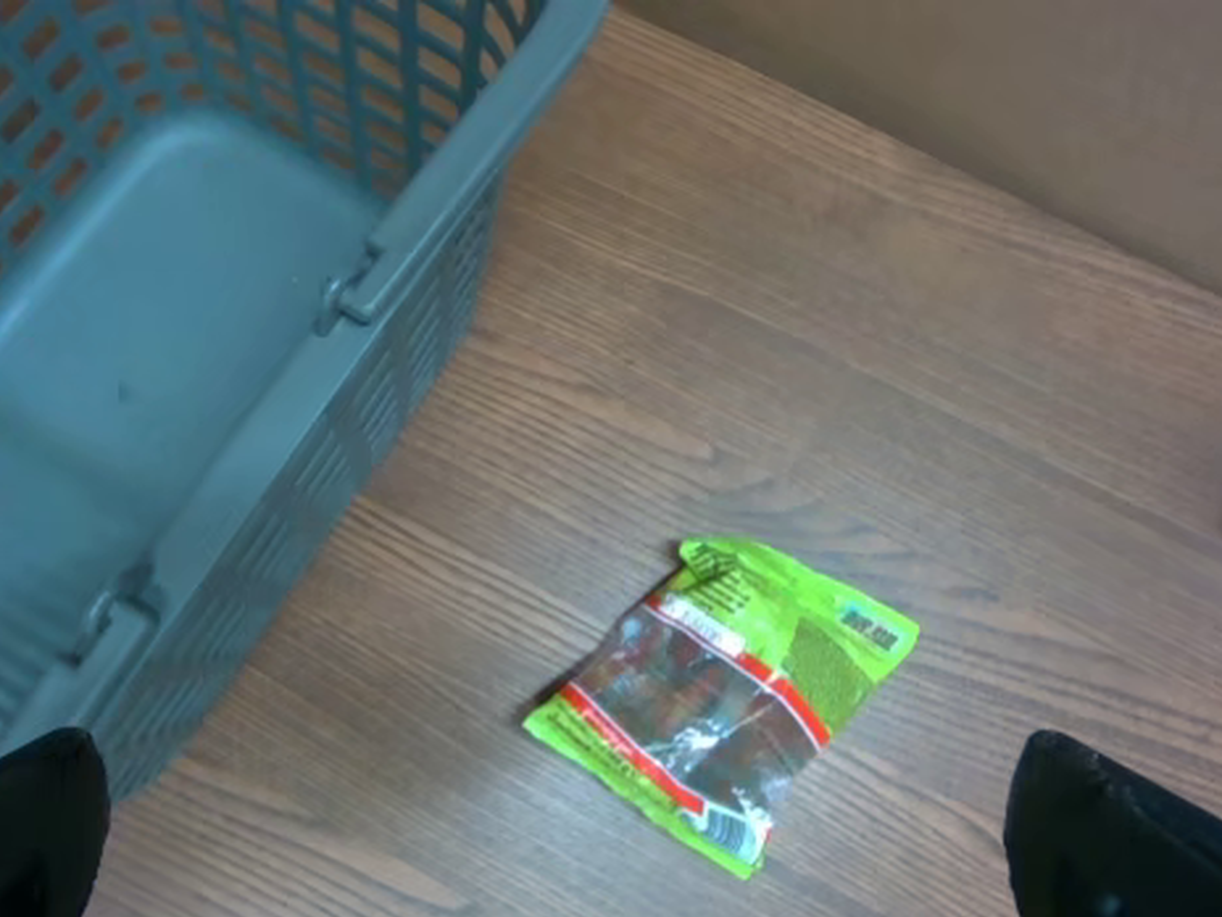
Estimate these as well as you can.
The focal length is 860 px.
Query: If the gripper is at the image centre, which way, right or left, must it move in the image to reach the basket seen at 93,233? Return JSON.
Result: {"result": "left"}
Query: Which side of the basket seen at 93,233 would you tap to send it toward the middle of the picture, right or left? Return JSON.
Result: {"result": "left"}
